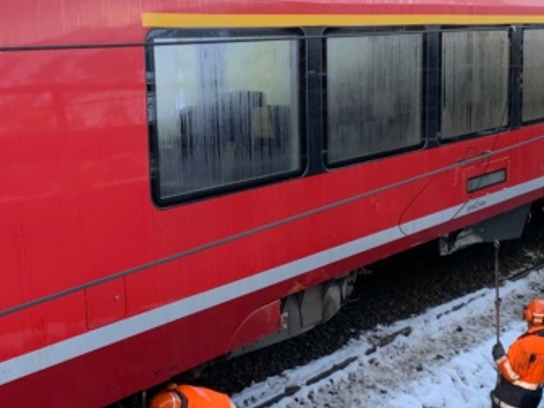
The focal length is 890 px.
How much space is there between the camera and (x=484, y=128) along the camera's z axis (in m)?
7.90

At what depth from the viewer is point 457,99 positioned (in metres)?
7.42

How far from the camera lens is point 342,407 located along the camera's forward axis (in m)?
6.21

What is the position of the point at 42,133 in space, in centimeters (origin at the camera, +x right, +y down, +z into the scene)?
(-107, -33, 408)

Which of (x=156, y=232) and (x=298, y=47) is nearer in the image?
(x=156, y=232)

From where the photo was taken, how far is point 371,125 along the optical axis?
6434 mm

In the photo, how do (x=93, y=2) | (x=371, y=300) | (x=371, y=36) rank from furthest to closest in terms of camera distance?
(x=371, y=300) > (x=371, y=36) > (x=93, y=2)

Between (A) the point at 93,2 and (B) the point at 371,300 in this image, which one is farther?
(B) the point at 371,300

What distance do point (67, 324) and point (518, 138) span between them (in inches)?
214

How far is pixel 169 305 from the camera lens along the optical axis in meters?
4.96

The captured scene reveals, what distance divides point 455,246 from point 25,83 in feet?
16.9

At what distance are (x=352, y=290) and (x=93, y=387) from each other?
3572mm

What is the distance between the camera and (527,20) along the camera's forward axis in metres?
8.19

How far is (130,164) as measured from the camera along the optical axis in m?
4.56

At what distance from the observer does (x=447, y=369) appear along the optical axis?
690 centimetres

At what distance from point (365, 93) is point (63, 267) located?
287 centimetres

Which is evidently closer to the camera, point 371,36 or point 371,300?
point 371,36

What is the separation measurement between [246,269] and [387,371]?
1.86 meters

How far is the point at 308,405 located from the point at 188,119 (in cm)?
235

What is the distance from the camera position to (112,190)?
4.47m

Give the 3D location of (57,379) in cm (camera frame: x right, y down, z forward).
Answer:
(-107, 87, 434)

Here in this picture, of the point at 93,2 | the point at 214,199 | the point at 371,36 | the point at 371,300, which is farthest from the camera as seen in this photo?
the point at 371,300

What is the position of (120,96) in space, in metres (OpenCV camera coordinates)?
(-0.77, -0.55, 4.46)
